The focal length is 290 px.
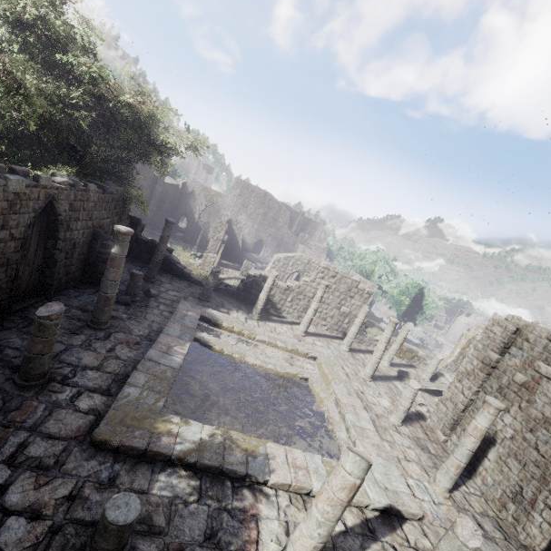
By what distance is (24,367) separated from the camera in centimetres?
745

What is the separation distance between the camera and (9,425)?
21.4 ft

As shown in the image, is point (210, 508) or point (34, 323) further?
point (34, 323)

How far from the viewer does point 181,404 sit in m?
9.55

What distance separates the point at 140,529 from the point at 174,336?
7.01 m

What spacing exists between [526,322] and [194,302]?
16565 mm

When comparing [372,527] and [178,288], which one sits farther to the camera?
[178,288]

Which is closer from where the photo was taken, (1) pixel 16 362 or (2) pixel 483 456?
(1) pixel 16 362

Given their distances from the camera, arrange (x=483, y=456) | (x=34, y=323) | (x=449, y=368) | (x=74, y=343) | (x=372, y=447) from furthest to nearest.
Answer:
(x=449, y=368) > (x=483, y=456) > (x=372, y=447) > (x=74, y=343) > (x=34, y=323)

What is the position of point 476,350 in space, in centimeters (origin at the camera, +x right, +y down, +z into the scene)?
(966, 364, 1378)

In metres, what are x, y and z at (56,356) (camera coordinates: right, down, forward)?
(-6.71, 2.49, 8.98)

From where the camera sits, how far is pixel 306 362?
1659cm

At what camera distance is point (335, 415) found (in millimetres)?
12682

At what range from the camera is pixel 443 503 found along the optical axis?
32.5 feet

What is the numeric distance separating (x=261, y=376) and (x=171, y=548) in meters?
7.93

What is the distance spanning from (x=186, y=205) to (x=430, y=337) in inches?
2774

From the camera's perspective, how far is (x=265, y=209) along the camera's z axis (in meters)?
51.1

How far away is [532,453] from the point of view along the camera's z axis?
10587 millimetres

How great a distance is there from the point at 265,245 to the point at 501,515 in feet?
150

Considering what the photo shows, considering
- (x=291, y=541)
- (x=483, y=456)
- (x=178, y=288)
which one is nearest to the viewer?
(x=291, y=541)

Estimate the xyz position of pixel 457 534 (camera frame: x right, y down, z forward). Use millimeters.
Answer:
(3882, 5531, 6053)

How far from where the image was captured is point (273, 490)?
7.57m

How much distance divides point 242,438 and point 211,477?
138cm
